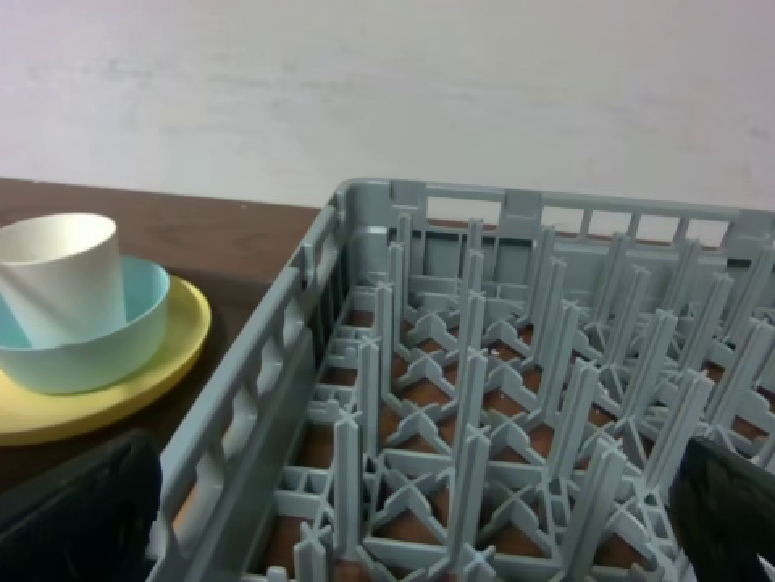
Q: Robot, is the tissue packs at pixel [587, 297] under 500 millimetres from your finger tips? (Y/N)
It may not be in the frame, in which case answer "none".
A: none
